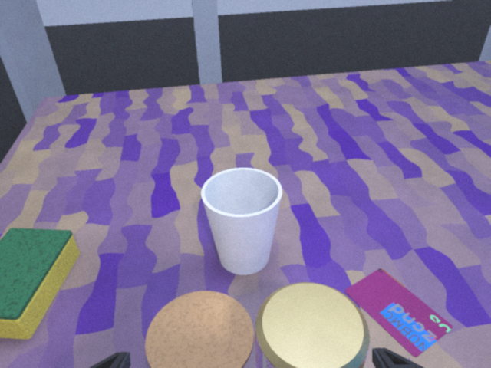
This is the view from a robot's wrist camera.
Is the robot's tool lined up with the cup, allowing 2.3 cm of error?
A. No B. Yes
B
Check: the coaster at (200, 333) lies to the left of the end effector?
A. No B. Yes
B
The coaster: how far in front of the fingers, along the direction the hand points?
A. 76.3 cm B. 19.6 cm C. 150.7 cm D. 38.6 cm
B
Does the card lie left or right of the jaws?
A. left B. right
B
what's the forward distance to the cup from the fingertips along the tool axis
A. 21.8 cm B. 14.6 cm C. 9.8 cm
A
